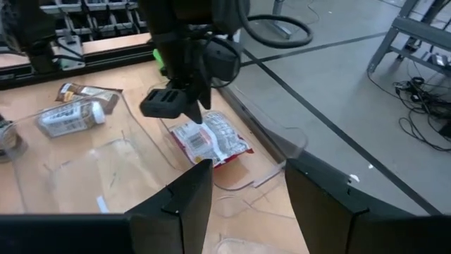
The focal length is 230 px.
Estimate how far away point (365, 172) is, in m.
1.456
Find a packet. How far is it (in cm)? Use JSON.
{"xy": [208, 140], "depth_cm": 39.7}
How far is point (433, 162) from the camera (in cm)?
154.3
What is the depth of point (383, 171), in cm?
146.9
